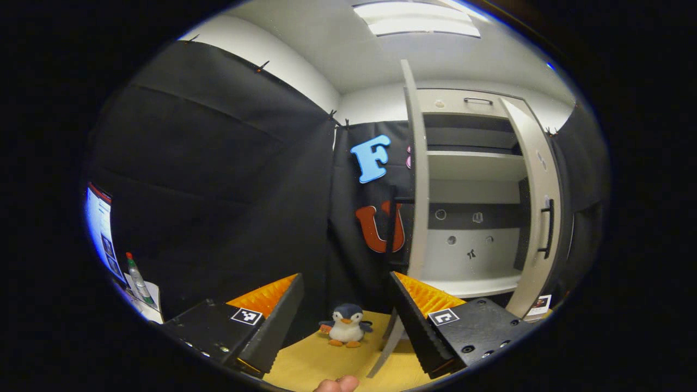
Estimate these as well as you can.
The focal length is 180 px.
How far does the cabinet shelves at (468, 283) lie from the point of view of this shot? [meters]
0.427 m.

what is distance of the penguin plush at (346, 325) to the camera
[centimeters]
42.4 cm.

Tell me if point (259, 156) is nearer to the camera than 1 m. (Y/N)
Y.

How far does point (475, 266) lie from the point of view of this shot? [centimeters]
49.2 cm.

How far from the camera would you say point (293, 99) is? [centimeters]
77.9 cm.

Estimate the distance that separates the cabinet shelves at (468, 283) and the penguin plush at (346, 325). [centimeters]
44.5 cm.

